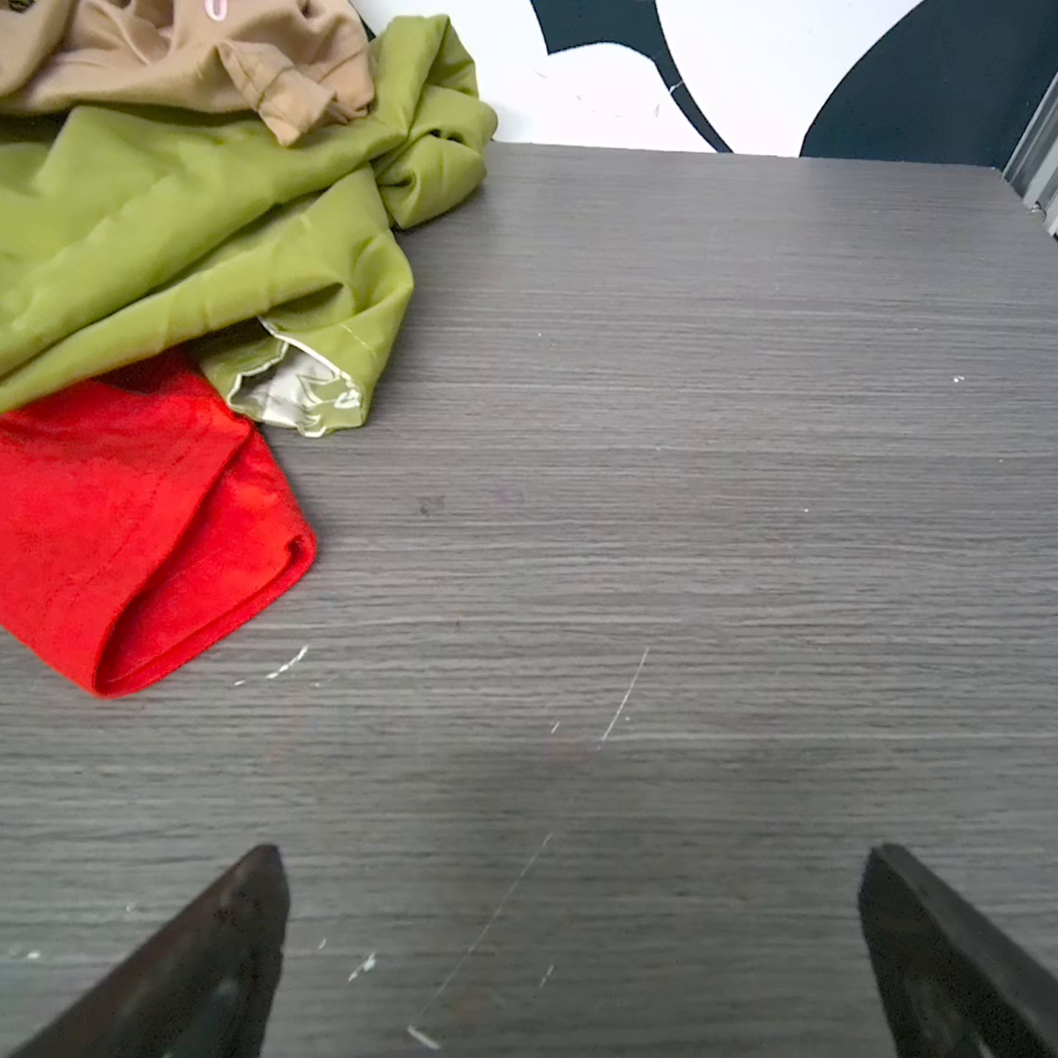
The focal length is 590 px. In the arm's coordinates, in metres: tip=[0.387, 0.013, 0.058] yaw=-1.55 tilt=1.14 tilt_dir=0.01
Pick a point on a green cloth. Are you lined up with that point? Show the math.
Green cloth: pixel (27, 248)
Where the gripper would land, going straight down: (574, 919)
Error right in the picture ≈ -0.168 m
Error up in the picture ≈ 0.161 m
Picture right, in the arm's axes = (cos(yaw), sin(yaw)) = (cos(-1.55), sin(-1.55)) = (0.021, -1.000)
Picture up, in the arm's axes = (-sin(yaw), cos(yaw)) = (1.000, 0.021)
Move = error right × picture right + error up × picture up = -0.168 × (0.021, -1.000) + 0.161 × (1.000, 0.021) = (0.157, 0.171) m
New position = tip + move = (0.387, 0.013) + (0.157, 0.171) = (0.544, 0.184) m
Length of the move = √(0.157² + 0.171²) = 0.232 m
Lined up (within 0.02 m)? 0.232 ≥ 0.02, so no
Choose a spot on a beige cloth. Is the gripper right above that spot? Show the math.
Beige cloth: pixel (215, 56)
Where the gripper would land, going straight down: (574, 919)
Error right in the picture ≈ -0.123 m
Error up in the picture ≈ 0.228 m
Picture right, in the arm's axes = (cos(yaw), sin(yaw)) = (cos(-1.55), sin(-1.55)) = (0.021, -1.000)
Picture up, in the arm's axes = (-sin(yaw), cos(yaw)) = (1.000, 0.021)
Move = error right × picture right + error up × picture up = -0.123 × (0.021, -1.000) + 0.228 × (1.000, 0.021) = (0.225, 0.128) m
New position = tip + move = (0.387, 0.013) + (0.225, 0.128) = (0.612, 0.141) m
Length of the move = √(0.225² + 0.128²) = 0.259 m
Lined up (within 0.02 m)? 0.259 ≥ 0.02, so no
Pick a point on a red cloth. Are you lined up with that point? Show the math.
Red cloth: pixel (109, 516)
Where the gripper would land, going straight down: (574, 919)
Error right in the picture ≈ -0.136 m
Error up in the picture ≈ 0.094 m
Picture right, in the arm's axes = (cos(yaw), sin(yaw)) = (cos(-1.55), sin(-1.55)) = (0.021, -1.000)
Picture up, in the arm's axes = (-sin(yaw), cos(yaw)) = (1.000, 0.021)
Move = error right × picture right + error up × picture up = -0.136 × (0.021, -1.000) + 0.094 × (1.000, 0.021) = (0.091, 0.138) m
New position = tip + move = (0.387, 0.013) + (0.091, 0.138) = (0.478, 0.151) m
Length of the move = √(0.091² + 0.138²) = 0.165 m
Lined up (within 0.02 m)? 0.165 ≥ 0.02, so no
